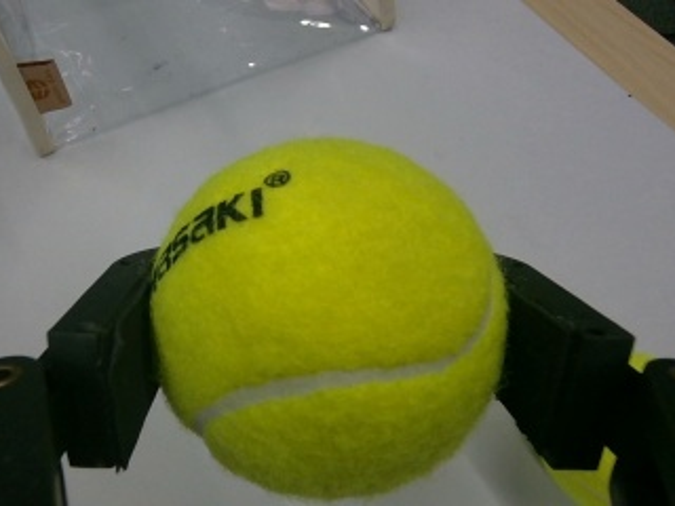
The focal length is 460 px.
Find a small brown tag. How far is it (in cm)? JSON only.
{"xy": [47, 89], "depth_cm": 23.7}
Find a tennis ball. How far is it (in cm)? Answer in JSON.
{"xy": [330, 292], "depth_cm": 6.3}
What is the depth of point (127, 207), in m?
0.257
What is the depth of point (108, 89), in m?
0.293
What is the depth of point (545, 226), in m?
0.259
